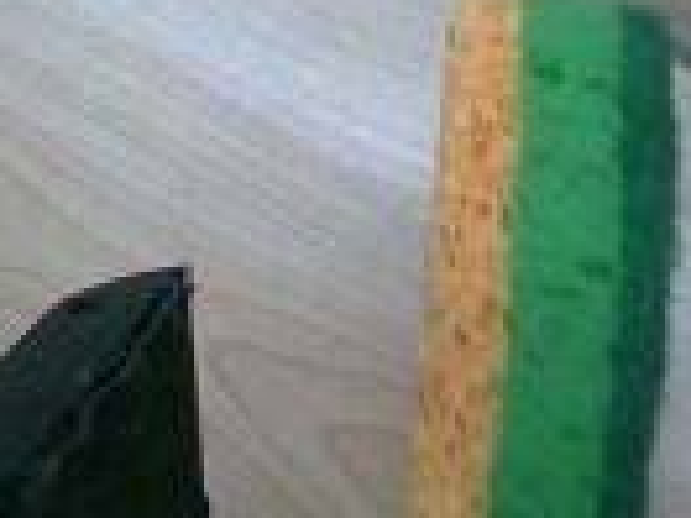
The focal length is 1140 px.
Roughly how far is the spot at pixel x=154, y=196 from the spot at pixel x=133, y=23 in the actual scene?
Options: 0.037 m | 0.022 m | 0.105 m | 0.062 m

0.037 m

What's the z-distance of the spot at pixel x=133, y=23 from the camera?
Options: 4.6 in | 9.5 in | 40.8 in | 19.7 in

9.5 in

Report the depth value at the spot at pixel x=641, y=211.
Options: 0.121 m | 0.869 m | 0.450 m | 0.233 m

0.121 m

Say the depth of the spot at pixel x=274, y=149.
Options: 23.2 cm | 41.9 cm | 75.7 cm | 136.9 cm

23.2 cm

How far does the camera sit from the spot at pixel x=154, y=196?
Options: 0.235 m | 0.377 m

0.235 m

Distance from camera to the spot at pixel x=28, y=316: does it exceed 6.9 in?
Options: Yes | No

Yes

